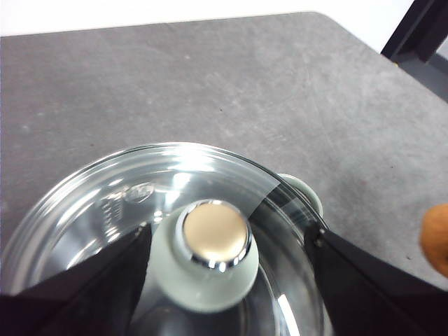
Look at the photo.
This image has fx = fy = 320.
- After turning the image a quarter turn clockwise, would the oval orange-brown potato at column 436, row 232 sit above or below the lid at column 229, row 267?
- below
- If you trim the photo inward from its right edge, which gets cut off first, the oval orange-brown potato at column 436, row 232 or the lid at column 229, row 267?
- the oval orange-brown potato
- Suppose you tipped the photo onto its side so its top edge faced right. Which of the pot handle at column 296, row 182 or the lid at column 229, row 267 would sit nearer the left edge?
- the lid
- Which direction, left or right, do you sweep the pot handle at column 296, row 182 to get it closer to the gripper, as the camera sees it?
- left
